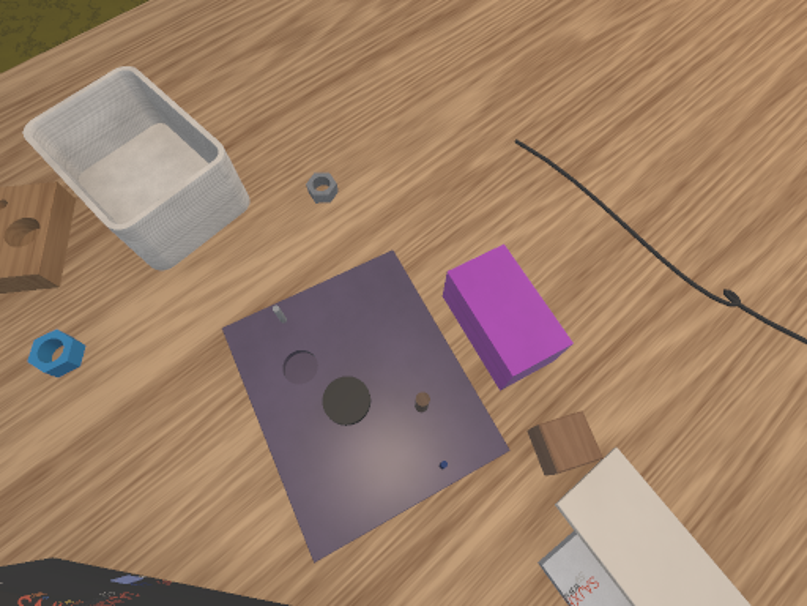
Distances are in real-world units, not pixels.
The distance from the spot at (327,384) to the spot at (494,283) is 156 mm.
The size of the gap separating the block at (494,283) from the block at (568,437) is 37 mm.
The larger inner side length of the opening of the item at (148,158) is 145 mm.
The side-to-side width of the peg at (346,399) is 37 mm.
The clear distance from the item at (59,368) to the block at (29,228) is 51 mm.
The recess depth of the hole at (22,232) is 18 mm.
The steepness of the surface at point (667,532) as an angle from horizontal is 14°.
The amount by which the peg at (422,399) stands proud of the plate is 27 mm.
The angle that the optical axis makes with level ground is 67°.
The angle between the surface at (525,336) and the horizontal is 0°.
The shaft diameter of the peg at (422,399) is 11 mm.
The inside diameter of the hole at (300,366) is 29 mm.
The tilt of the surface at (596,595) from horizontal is 0°.
